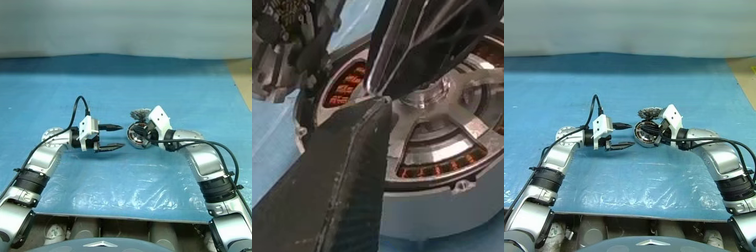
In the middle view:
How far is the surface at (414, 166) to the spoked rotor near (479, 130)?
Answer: about 2.5 cm
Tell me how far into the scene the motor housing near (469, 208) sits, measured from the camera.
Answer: about 15.5 cm
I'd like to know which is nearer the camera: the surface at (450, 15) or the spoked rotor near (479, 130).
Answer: the surface at (450, 15)
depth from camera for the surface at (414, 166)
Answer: about 15.7 cm
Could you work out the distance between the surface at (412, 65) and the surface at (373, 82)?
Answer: about 1.4 cm
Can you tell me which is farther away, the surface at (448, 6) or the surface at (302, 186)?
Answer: the surface at (448, 6)
